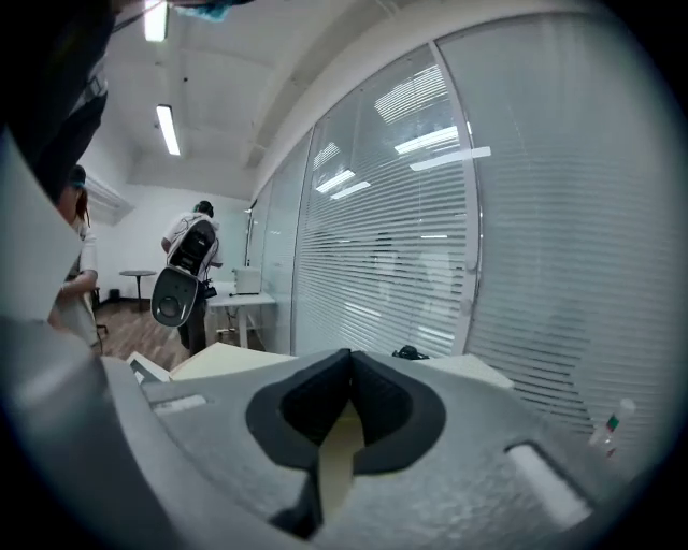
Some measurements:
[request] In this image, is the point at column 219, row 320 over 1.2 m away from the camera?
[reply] yes
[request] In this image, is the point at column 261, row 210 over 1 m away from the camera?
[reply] yes
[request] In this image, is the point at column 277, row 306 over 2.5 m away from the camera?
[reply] no
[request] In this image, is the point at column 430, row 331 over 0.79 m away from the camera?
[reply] no
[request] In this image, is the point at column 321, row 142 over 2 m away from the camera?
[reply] no
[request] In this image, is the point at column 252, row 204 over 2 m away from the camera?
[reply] yes
